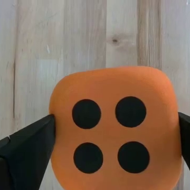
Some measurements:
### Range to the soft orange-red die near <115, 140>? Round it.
~0.09 metres

